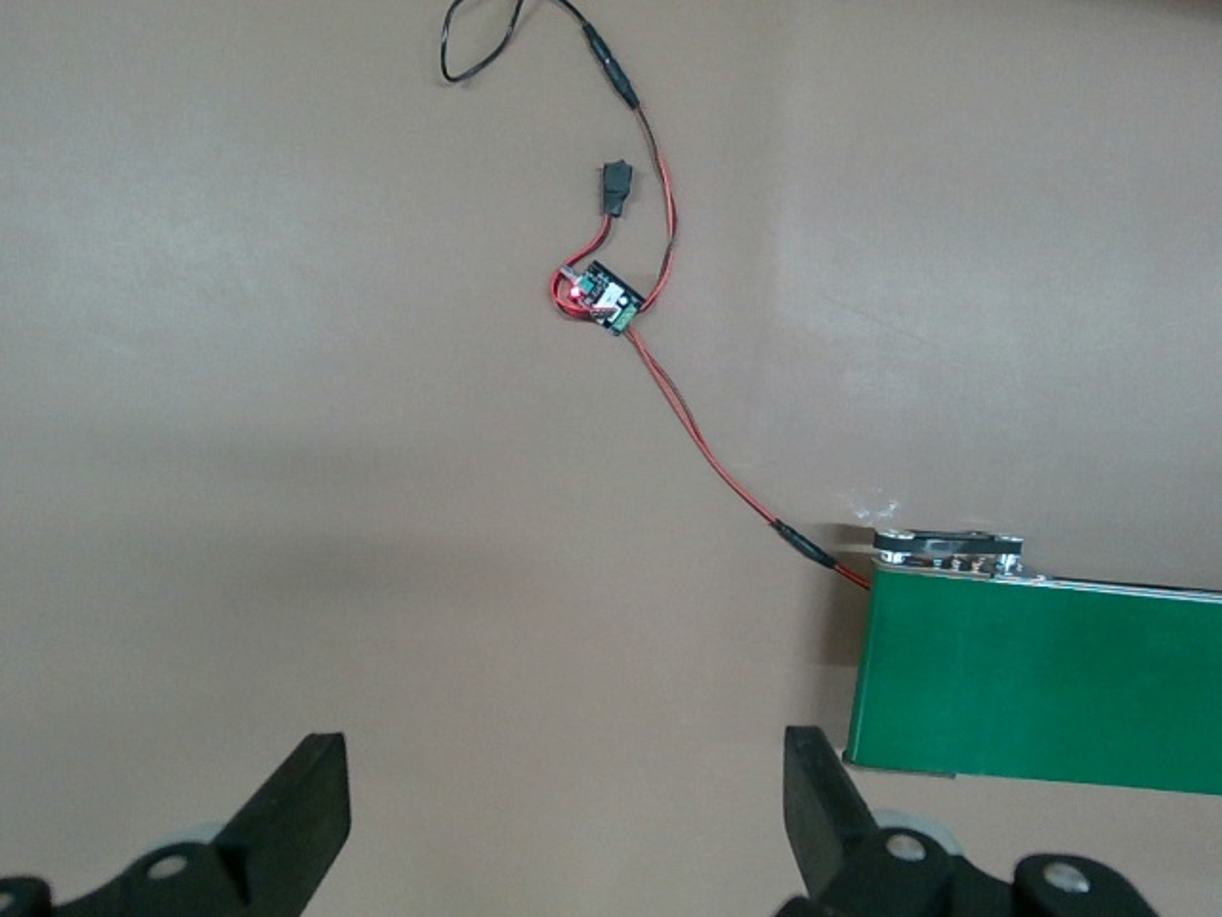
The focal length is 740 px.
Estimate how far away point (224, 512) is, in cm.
57.9
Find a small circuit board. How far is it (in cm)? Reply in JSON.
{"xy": [600, 291], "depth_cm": 54.9}
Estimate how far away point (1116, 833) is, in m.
0.628
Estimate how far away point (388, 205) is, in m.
0.550
